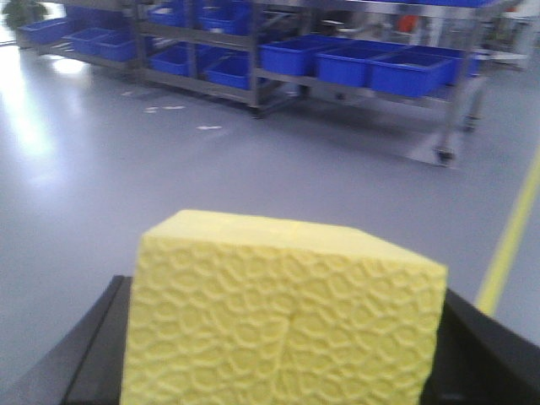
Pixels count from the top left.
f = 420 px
Q: The spot at pixel column 335, row 74 and the spot at pixel column 99, row 133: distance, in inches?
A: 64.7 inches
Q: The spot at pixel column 486, row 367 is how far from the camera, in inches?
A: 3.1 inches
Q: the depth at the spot at pixel column 276, row 317, in inches?
A: 2.9 inches
Q: From this vantage point, how far off is the spot at pixel column 110, row 304, in inches?
A: 3.7 inches
Q: Based on this photo, what's the distance between the spot at pixel column 276, row 317 and the spot at pixel column 110, row 304, in inches?
A: 1.7 inches
